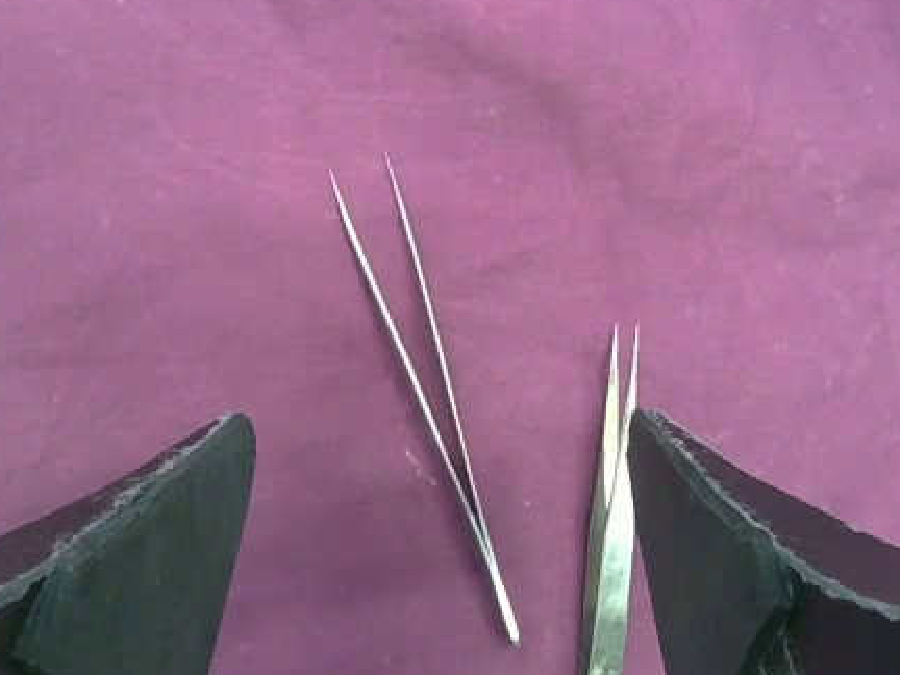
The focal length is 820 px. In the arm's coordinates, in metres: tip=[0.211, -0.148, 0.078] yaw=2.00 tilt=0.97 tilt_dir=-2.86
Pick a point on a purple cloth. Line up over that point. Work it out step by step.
Purple cloth: pixel (757, 76)
Going straight down, the gripper lands at: (395, 413)
Gap right in the image: about 0.108 m
Gap up in the image: about 0.102 m
Image right, in the arm's axes = (cos(yaw), sin(yaw)) = (cos(2.00), sin(2.00)) = (-0.416, 0.909)
Image up, in the arm's axes = (-sin(yaw), cos(yaw)) = (-0.909, -0.416)
Move = gap right * image right + gap up * image up = 0.108 * (-0.416, 0.909) + 0.102 * (-0.909, -0.416) = (-0.138, 0.056) m
Target = tip + move = (0.211, -0.148) + (-0.138, 0.056) = (0.073, -0.092) m
Length of the move = sqrt((-0.138)^2 + 0.056^2) = 0.149 m
Lined up already (within 0.02 m)? 0.149 >= 0.02, so no
